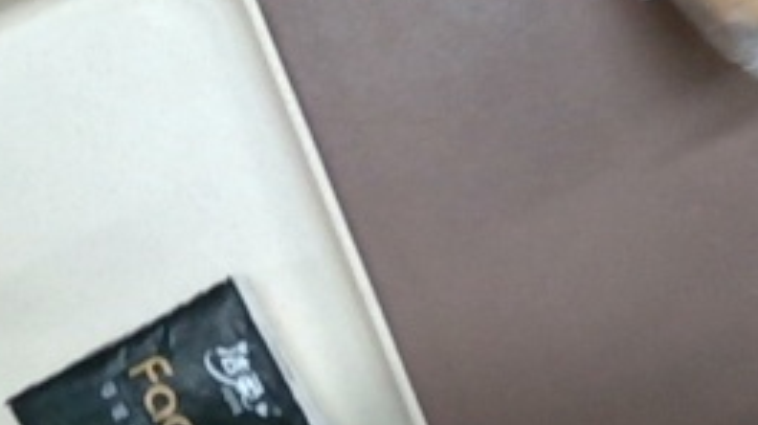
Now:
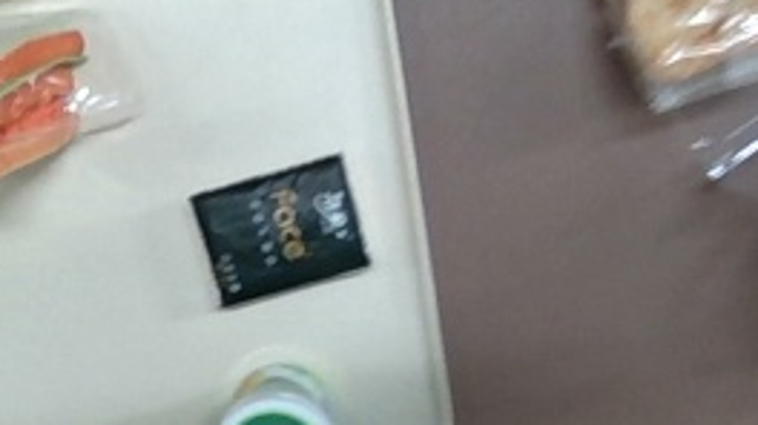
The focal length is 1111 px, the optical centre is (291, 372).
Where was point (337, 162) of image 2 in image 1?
[230, 292]
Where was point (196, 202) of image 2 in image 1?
[18, 406]
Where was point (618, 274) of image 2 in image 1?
[750, 367]
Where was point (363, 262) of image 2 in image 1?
out of view
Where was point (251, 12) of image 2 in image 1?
[50, 85]
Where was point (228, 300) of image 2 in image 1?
out of view
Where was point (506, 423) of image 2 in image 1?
out of view
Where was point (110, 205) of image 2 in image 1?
out of view
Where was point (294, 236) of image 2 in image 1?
out of view
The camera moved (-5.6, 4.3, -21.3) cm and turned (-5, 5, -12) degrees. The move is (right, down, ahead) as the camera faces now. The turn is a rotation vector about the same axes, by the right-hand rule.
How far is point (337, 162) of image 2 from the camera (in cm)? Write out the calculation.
Match in image 1: (230, 292)
Lens distortion: small
With the camera's turn undone = (230, 292) rotated by (5, -5, 12) degrees = (160, 172)
Parallax in x = 160 - 337 = -177 px
Pixels from centre = 160 - 291 = -131 px
Depth = (focal length * move right - pixels from centre * move ahead) / parallax = (1111 * (-5.6) - (-131) * (-21.3)) / (-177) = (-6221.6 - 2790.3) / (-177) = -9011.9 / (-177) = 50.9 cm
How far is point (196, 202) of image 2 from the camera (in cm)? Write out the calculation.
Match in image 1: (18, 406)
Lens distortion: small
With the camera's turn undone = (18, 406) rotated by (5, -5, 12) degrees = (-79, 240)
Parallax in x = -79 - 196 = -275 px
Pixels from centre = -79 - 291 = -370 px
Depth = (focal length * move right - pixels from centre * move ahead) / parallax = (1111 * (-5.6) - (-370) * (-21.3)) / (-275) = (-6221.6 - 7881) / (-275) = -14102.6 / (-275) = 51.3 cm
